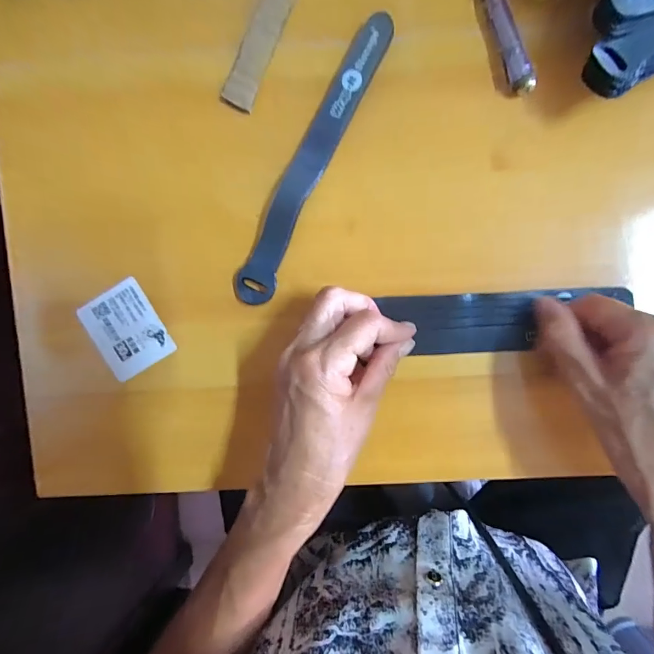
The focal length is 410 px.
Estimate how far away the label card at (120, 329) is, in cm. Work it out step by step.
Edge pixels: (102, 292), (149, 367)
Real size ≈ 6.3 cm
Size in pixels = √((149 - 102)² + (367 - 292)²) = 89 px
Distance = focal length · real size / size in pixels = 410 · 6.3 / 89 = 29.0 cm
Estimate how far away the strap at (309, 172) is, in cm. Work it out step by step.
Edge pixels: (381, 12), (245, 304)
Real size ≈ 21.2 cm
Size in pixels = √((381 - 245)² + (304 - 12)²) = 322 px
Distance = focal length · real size / size in pixels = 410 · 21.2 / 322 = 27.0 cm
